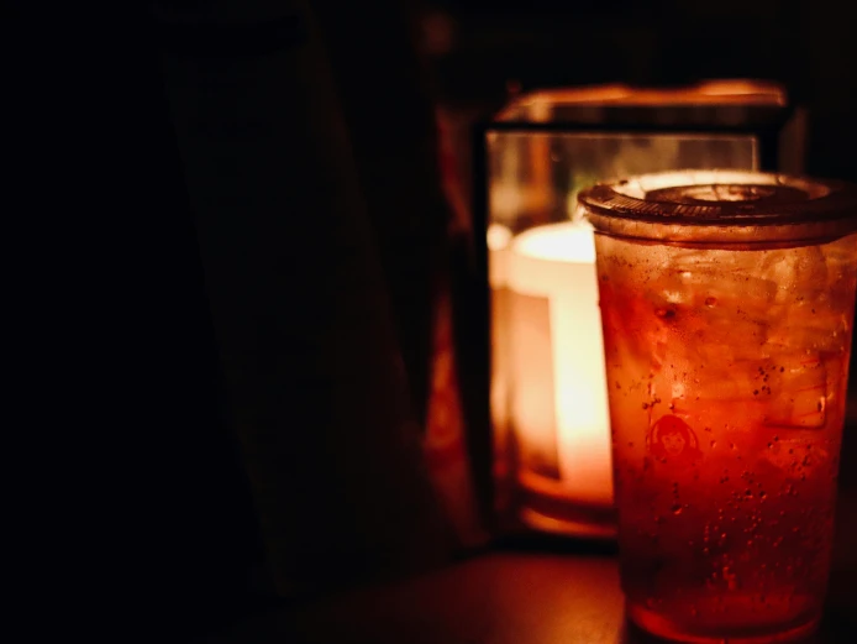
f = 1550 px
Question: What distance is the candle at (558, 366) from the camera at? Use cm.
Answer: about 58.9 cm

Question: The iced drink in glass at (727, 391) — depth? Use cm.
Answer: about 50.4 cm

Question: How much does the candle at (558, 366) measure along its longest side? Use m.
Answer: about 0.105 m

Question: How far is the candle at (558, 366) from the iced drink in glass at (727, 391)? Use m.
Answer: about 0.099 m

